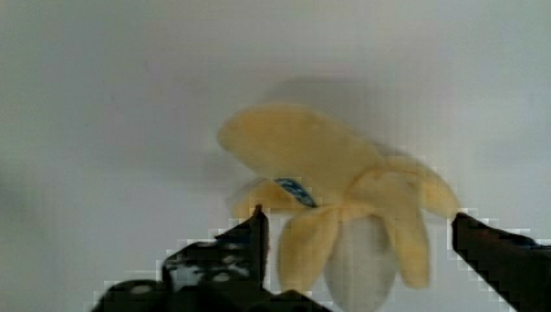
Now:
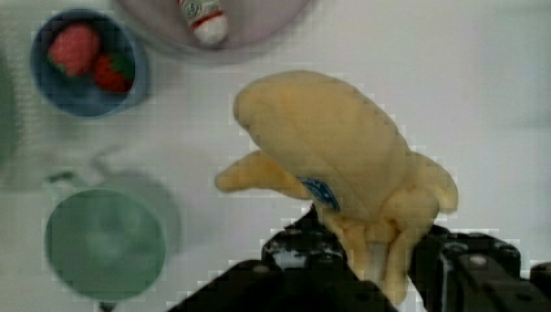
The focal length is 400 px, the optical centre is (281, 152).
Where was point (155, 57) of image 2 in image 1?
out of view
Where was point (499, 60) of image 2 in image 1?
out of view
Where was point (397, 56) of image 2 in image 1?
out of view
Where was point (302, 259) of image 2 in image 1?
on the gripper
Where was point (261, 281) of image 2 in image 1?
on the gripper
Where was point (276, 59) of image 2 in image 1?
out of view
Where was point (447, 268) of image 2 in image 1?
on the gripper
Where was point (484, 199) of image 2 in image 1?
out of view
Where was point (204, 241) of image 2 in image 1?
out of view
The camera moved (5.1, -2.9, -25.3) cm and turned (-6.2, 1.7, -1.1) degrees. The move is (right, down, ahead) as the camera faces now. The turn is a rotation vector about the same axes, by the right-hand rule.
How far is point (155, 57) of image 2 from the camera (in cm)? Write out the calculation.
Match in image 1: out of view, so can't triangulate
Depth by eye ≈ 45.7 cm
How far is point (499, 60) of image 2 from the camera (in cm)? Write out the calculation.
Match in image 1: out of view, so can't triangulate
Depth by eye ≈ 46.2 cm
